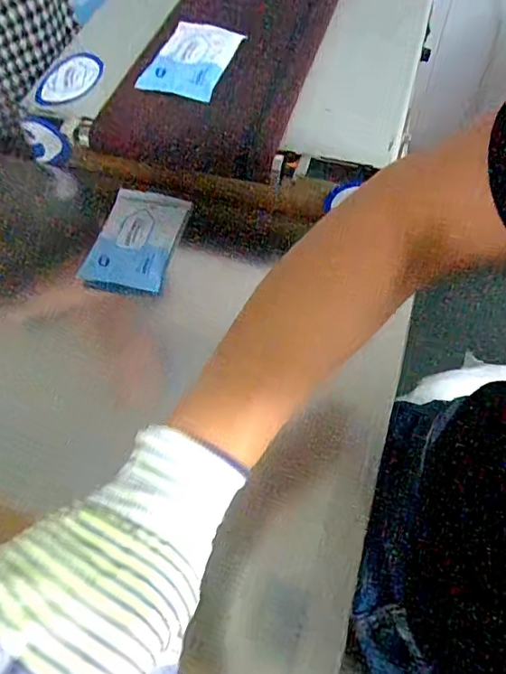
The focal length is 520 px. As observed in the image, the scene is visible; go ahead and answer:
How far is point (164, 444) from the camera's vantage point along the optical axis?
259mm

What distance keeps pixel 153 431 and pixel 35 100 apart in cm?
53.3

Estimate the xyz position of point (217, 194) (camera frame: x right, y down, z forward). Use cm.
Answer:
(-4.5, -18.0, 65.4)

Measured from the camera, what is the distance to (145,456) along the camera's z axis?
0.258m

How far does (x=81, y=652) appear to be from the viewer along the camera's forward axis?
20.5 cm

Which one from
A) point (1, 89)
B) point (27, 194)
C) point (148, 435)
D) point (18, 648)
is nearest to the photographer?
point (18, 648)

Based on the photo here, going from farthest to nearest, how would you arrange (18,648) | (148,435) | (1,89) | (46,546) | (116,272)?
(1,89)
(116,272)
(148,435)
(46,546)
(18,648)

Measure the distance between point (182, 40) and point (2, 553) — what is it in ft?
2.114

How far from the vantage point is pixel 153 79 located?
59.8cm

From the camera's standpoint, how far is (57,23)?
0.780m

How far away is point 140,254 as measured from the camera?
22.10 inches

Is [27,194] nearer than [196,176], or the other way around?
[196,176]

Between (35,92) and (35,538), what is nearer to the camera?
(35,538)

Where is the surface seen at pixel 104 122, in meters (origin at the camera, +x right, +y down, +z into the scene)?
(-0.179, -0.259, 0.621)

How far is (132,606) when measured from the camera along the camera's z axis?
222mm

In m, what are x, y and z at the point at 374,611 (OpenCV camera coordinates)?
(0.104, 0.235, 0.442)

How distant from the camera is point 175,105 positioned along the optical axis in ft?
1.978

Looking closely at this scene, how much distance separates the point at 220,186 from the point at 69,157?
0.663 ft

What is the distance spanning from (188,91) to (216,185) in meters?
0.111

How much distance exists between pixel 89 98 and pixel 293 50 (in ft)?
1.411

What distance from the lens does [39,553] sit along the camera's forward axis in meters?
0.207

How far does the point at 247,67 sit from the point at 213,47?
56 mm
